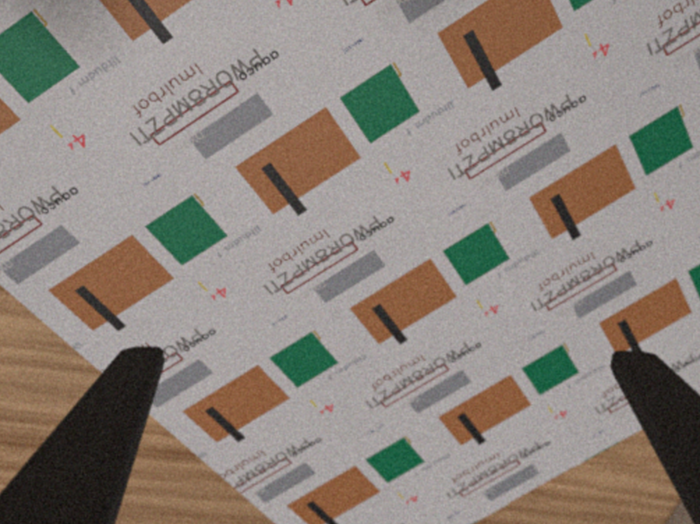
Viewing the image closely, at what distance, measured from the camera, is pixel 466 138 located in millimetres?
240

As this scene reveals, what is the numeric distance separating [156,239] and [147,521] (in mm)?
108

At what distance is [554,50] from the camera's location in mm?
231

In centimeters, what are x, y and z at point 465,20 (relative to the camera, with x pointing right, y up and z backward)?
(2.7, 5.7, -22.1)

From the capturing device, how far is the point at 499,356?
29.0 cm

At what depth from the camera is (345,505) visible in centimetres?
31.3

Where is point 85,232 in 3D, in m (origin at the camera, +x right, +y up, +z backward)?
(-0.065, 0.007, -0.228)

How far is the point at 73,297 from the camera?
0.783ft

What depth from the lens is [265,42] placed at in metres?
0.211

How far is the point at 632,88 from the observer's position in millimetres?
244

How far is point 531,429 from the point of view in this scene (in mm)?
314

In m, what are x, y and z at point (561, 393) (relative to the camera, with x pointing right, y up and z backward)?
(0.069, -0.043, -0.307)

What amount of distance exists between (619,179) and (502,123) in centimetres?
4.3

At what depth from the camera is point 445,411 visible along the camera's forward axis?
298mm

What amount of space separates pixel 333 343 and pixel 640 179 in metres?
0.097
